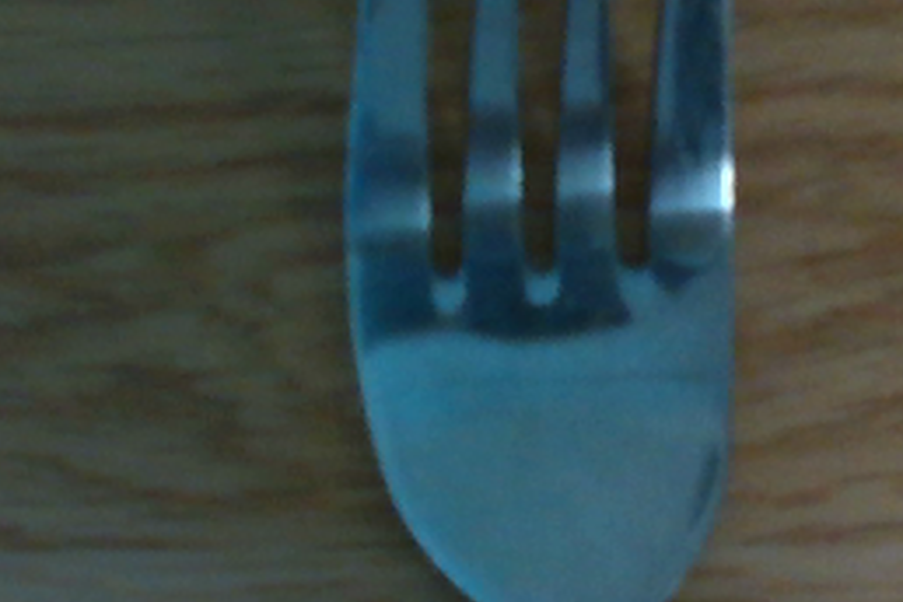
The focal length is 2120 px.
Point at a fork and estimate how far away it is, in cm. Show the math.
Location: (547, 404)
Endpoints: (365, 404), (729, 404)
Size in the image = 729 - 365 = 364 px
Actual size ≈ 2.5 cm
Depth = focal length · actual size / size in the image = 2120 · 2.5 / 364 = 14.6 cm
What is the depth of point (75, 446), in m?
0.152
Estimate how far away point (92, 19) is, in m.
0.156
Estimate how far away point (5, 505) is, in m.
0.152
